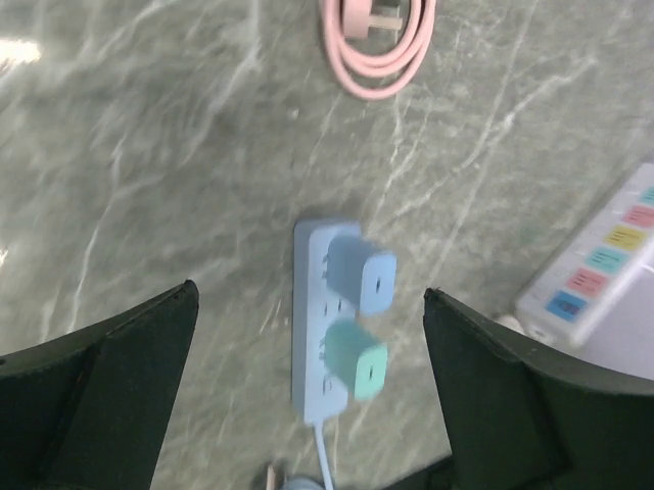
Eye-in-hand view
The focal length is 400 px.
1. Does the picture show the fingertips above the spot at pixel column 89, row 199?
No
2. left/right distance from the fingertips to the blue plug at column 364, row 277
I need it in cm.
Right by 2.9 centimeters
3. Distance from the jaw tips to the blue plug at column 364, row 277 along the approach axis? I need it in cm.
Approximately 6.5 centimeters
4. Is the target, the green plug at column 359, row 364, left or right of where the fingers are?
Right
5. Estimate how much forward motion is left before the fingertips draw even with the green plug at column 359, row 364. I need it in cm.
Approximately 3.2 centimeters
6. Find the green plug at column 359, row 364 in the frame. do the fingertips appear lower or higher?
Higher
